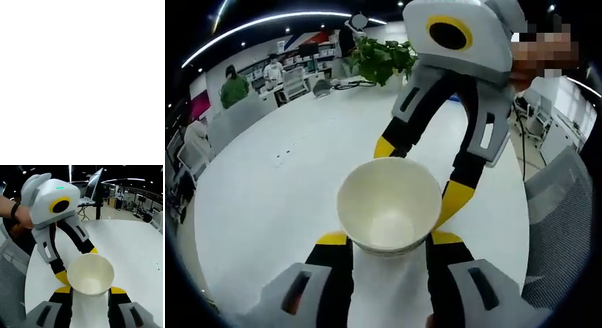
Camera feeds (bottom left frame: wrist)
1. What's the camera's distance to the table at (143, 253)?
About 259 millimetres.
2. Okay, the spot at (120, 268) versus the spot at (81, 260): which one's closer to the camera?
The spot at (81, 260) is closer.
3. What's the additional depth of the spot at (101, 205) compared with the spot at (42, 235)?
The spot at (101, 205) sits 380 millimetres further back.
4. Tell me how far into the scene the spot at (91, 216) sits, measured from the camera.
Depth: 2456 millimetres.
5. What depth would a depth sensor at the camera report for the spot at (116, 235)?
370 millimetres from the camera.
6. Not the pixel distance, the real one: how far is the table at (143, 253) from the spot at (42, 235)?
approx 412 millimetres
